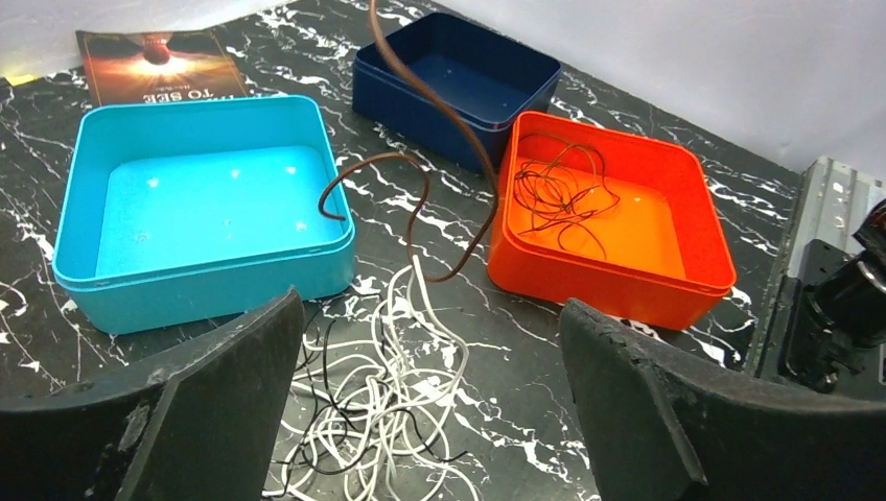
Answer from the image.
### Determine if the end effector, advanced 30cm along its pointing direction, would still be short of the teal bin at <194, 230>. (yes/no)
No.

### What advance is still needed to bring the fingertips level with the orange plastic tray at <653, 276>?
12.0cm.

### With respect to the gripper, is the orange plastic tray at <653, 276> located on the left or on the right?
Right.

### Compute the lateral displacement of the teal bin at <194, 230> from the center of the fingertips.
Left: 19.3cm.

